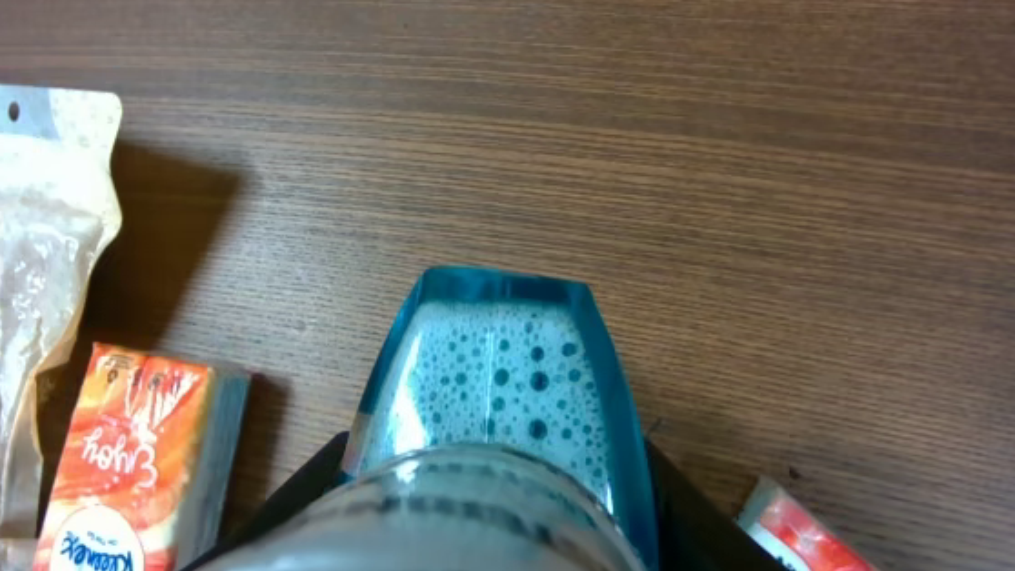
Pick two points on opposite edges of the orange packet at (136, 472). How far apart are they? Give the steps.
Actual span ≈ 5.3 cm
Opposite edges: (62, 456), (224, 492)
Apparent span = √((224 − 62)² + (492 − 456)²) = 166 px
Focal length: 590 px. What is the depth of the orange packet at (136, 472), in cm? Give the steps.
Distance from the camera = focal length × actual span / apparent span = 590 × 5.3 / 166 = 18.8 cm
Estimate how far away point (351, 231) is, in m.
0.222
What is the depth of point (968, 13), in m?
0.199
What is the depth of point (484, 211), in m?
0.214
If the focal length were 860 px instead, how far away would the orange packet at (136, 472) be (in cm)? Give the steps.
Distance from the camera = focal length × actual span / apparent span = 860 × 5.3 / 166 = 27.5 cm
